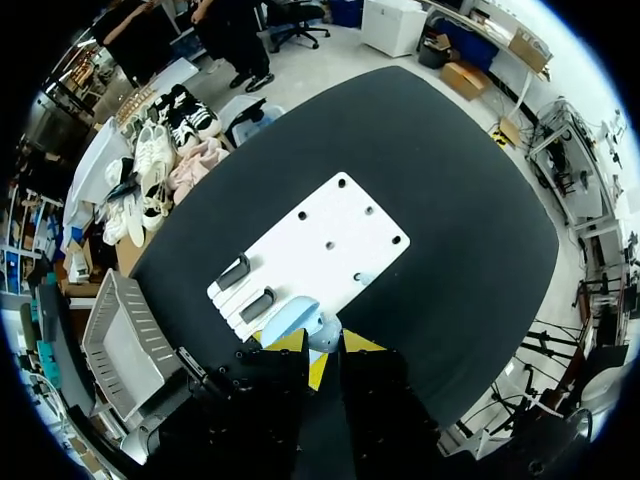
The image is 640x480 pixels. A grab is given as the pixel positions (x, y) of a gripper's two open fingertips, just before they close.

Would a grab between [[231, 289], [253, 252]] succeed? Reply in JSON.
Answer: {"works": false, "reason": "finger_hits_object"}

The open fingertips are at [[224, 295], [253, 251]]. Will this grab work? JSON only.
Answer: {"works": true}

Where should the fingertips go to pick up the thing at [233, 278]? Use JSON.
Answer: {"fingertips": [[230, 263], [247, 284]]}

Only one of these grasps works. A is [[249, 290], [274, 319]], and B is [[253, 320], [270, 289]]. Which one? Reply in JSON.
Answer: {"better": "A", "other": "too_narrow"}

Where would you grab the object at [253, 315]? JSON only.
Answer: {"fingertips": [[253, 293], [272, 315]]}

